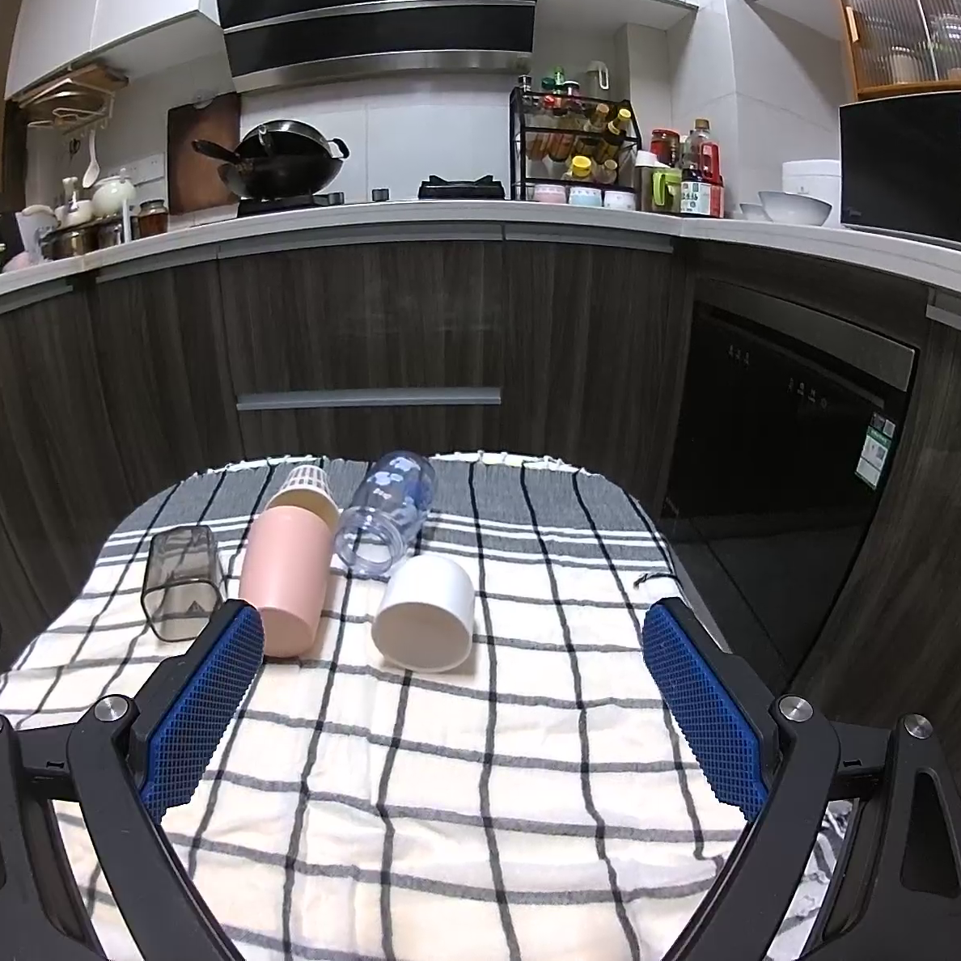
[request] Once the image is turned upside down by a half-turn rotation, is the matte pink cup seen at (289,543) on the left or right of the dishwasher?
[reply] Right
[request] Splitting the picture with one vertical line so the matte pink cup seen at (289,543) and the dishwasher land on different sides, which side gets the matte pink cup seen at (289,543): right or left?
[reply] Left
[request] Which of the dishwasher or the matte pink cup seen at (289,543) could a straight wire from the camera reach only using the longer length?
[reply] The dishwasher
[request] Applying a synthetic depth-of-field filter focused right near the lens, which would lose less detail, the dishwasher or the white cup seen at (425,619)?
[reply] The white cup
